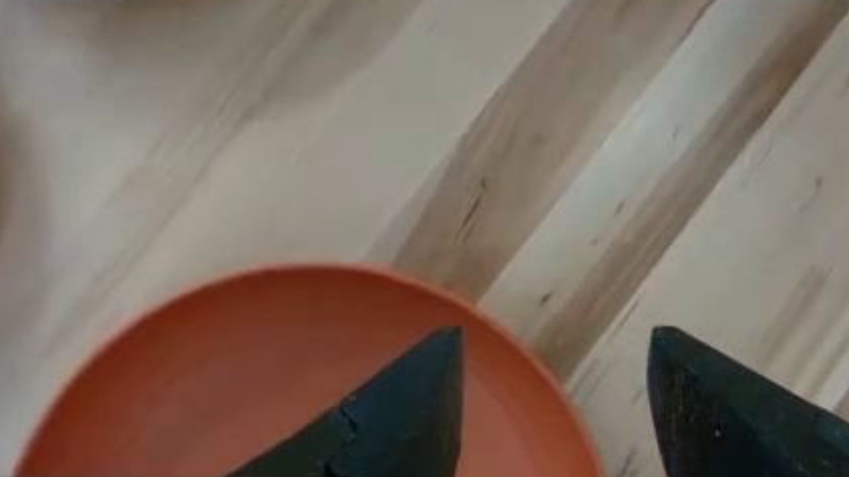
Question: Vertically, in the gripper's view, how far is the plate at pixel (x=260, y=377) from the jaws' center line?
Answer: 7.0 centimeters down.

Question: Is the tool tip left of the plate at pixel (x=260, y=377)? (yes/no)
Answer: No.

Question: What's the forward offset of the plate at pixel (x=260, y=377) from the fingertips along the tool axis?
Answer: Approximately 10.6 centimeters.

